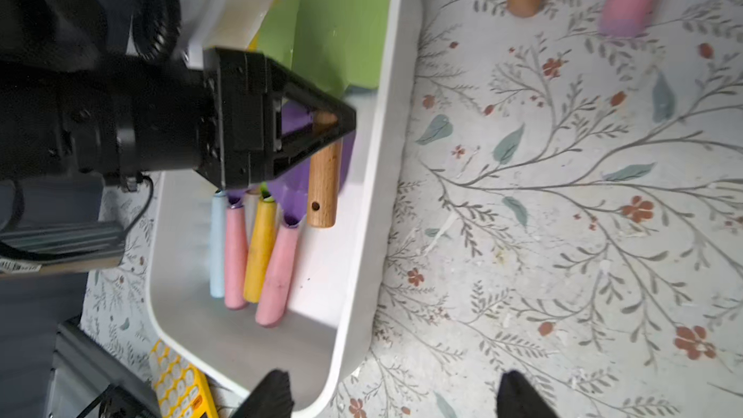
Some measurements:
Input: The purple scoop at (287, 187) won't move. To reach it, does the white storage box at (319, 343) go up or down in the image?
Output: up
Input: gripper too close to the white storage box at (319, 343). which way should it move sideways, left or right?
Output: right
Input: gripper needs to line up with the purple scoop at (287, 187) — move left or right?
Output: left
